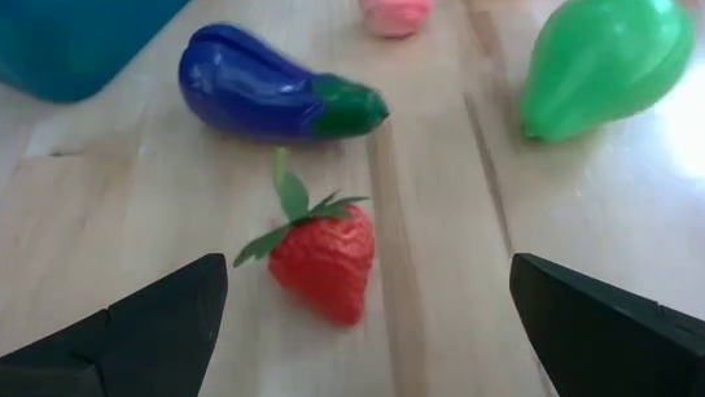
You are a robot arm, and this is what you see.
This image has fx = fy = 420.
the strawberry at column 323, row 260 to pixel column 13, row 87 straight line: 15.4 cm
range offset pixel column 13, row 87 behind the strawberry at column 323, row 260: 5.3 cm
pixel column 5, row 129 depth estimate: 16.1 cm
camera depth of pixel column 182, row 200: 14.9 cm
range to pixel column 494, row 375: 12.4 cm
pixel column 112, row 39 depth value: 16.5 cm
line length pixel column 271, row 12 to pixel column 182, row 200: 10.5 cm
sensor-to-pixel column 271, row 12 distance: 19.9 cm
